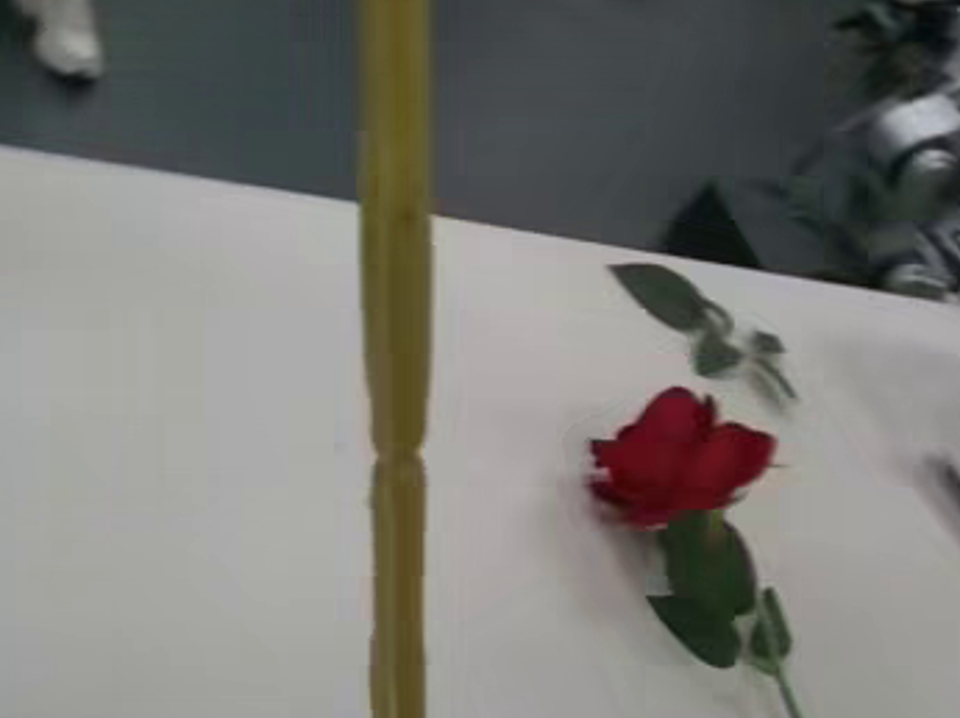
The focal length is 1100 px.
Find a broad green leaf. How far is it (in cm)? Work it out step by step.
Pixel: (672, 299)
Edges: (636, 265), (699, 328)
Span in the image = √((699 − 636)² + (328 − 265)²) = 89 px
True span ≈ 6.2 cm
Distance from the camera = focal length × true span / span in the image = 1100 × 6.2 / 89 = 76.6 cm
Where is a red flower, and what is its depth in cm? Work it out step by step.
Pixel: (680, 452)
Edges: (612, 508), (730, 424)
Span in the image = √((730 − 612)² + (508 − 424)²) = 145 px
True span ≈ 7.5 cm
Distance from the camera = focal length × true span / span in the image = 1100 × 7.5 / 145 = 56.9 cm
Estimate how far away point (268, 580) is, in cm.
43.9
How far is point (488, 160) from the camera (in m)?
2.475
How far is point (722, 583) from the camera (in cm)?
54.0
